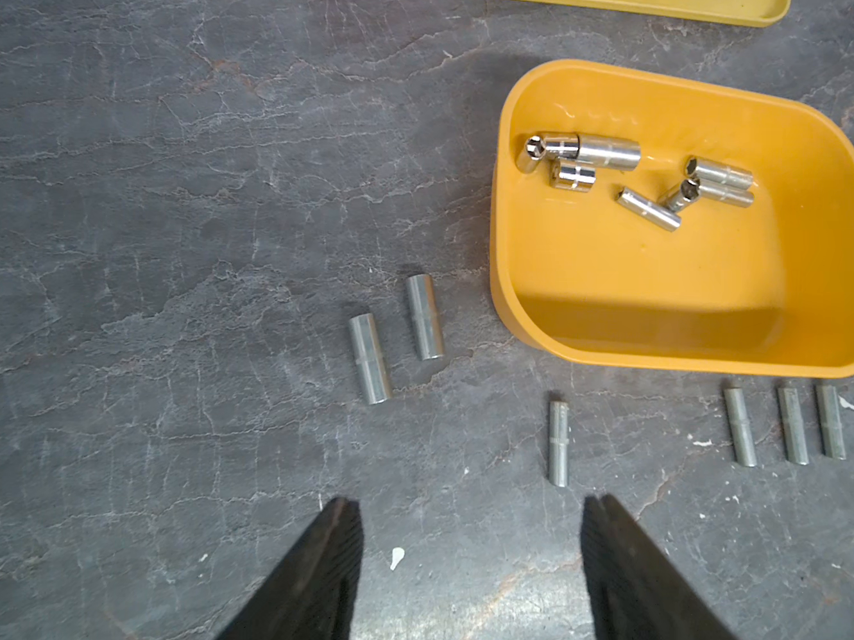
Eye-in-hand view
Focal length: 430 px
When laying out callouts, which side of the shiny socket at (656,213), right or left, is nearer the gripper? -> Left
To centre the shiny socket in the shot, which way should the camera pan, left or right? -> Right
